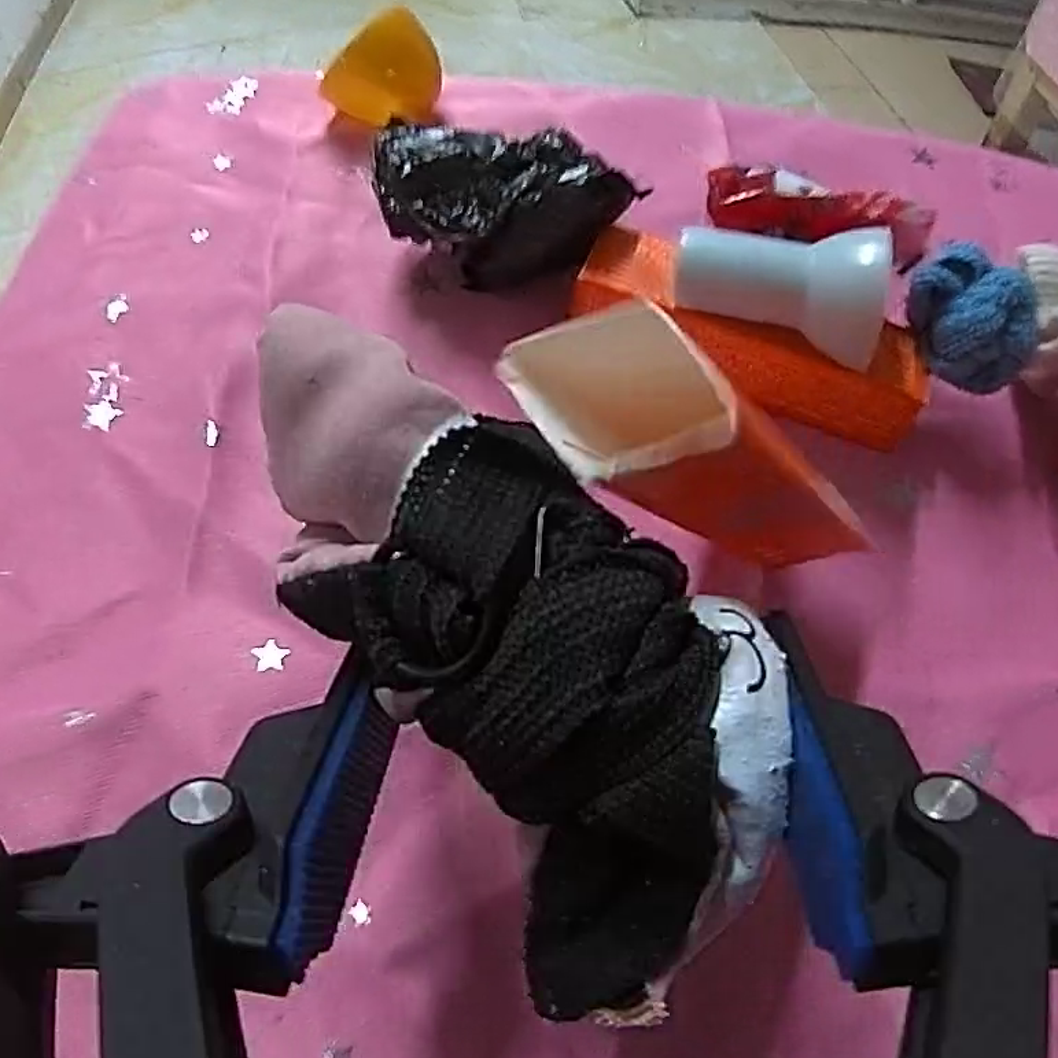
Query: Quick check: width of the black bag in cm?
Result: To fit around the black bag, the fingers should spread 4.1 centimeters.
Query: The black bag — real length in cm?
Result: The longest measurement of the black bag is around 6.2 centimeters.
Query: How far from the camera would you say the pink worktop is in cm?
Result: The distance between the lens and the pink worktop is 17.3 centimeters.
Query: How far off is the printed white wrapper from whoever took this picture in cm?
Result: Judging by eye, the printed white wrapper is 9.3 centimeters from the camera.
